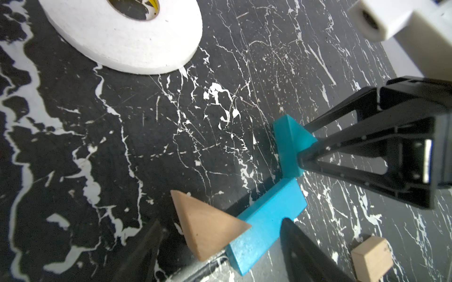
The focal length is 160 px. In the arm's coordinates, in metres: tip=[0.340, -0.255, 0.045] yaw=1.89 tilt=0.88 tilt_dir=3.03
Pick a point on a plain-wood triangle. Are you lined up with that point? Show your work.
Plain-wood triangle: at (211, 228)
Spot straight below the gripper: (217, 225)
Error right in the image ≈ -0.005 m
Error up in the image ≈ -0.002 m
Image right, in the arm's axes = (cos(yaw), sin(yaw)) = (cos(1.89), sin(1.89)) = (-0.314, 0.949)
Image up, in the arm's axes = (-sin(yaw), cos(yaw)) = (-0.949, -0.314)
Move = error right × image right + error up × image up = -0.005 × (-0.314, 0.949) + (-0.002) × (-0.949, -0.314) = (0.003, -0.004) m
New position = tip + move = (0.340, -0.255) + (0.003, -0.004) = (0.343, -0.259) m
Length of the move = √(0.003² + (-0.004)²) = 0.005 m
Lined up (within 0.02 m)? 0.005 < 0.02, so yes
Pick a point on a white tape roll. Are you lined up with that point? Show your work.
White tape roll: at (153, 46)
Spot straight below the gripper: (217, 225)
Error right in the image ≈ -0.052 m
Error up in the image ≈ 0.124 m
Image right, in the arm's axes = (cos(yaw), sin(yaw)) = (cos(1.89), sin(1.89)) = (-0.314, 0.949)
Image up, in the arm's axes = (-sin(yaw), cos(yaw)) = (-0.949, -0.314)
Move = error right × image right + error up × image up = -0.052 × (-0.314, 0.949) + 0.124 × (-0.949, -0.314) = (-0.101, -0.088) m
New position = tip + move = (0.340, -0.255) + (-0.101, -0.088) = (0.239, -0.343) m
Length of the move = √((-0.101)² + (-0.088)²) = 0.134 m
Lined up (within 0.02 m)? 0.134 ≥ 0.02, so no
